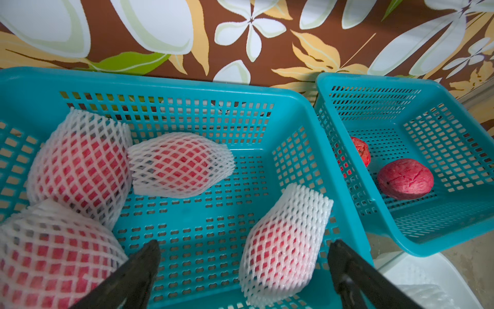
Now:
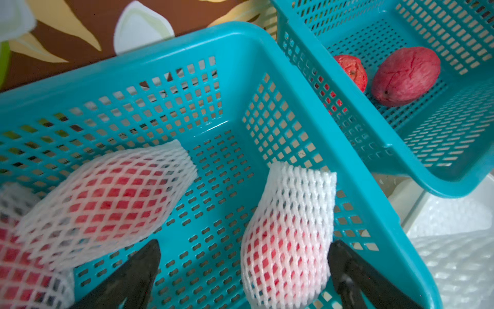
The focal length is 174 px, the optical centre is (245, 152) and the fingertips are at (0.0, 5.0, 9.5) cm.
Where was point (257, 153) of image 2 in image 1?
[276, 179]
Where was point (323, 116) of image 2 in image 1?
[333, 164]
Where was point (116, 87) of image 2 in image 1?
[202, 97]
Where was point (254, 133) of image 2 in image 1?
[278, 164]
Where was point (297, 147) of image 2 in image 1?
[310, 180]
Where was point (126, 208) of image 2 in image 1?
[185, 172]
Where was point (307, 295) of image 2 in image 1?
[293, 282]
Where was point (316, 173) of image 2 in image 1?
[320, 195]
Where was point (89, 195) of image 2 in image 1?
[169, 154]
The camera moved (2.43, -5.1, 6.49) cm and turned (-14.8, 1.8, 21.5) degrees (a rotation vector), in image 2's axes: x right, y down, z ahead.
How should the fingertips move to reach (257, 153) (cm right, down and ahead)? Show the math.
In image 1: (276, 179)
Lens distortion: small, but non-square pixels can throw off triangulation
Depth ≈ 22.5 cm
Right of the camera = (x − centre x) × depth / focal length = (257 − 245) × 22.5 / 174 = 1.6 cm
Down from the camera = (y − centre y) × depth / focal length = (153 − 152) × 22.5 / 174 = 0.1 cm
From the fingertips = (right, down, depth) − fingertips = (1.6, 0.1, 22.5) − (0.0, 5.0, 9.5) = (1.6, -4.9, 13.0) cm
Would the fingertips close on that exact spot? no
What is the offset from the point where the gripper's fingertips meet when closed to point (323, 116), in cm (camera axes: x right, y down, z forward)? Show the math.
In image 1: (333, 164)
Lens distortion: small, but non-square pixels can throw off triangulation
Depth ≈ 13.8 cm
Right of the camera ≈ 6.1 cm
Down from the camera ≈ -2.7 cm
From the fingertips = (right, down, depth) − fingertips = (6.1, -2.7, 13.8) − (0.0, 5.0, 9.5) = (6.1, -7.7, 4.3) cm
Would the fingertips close on that exact spot? no
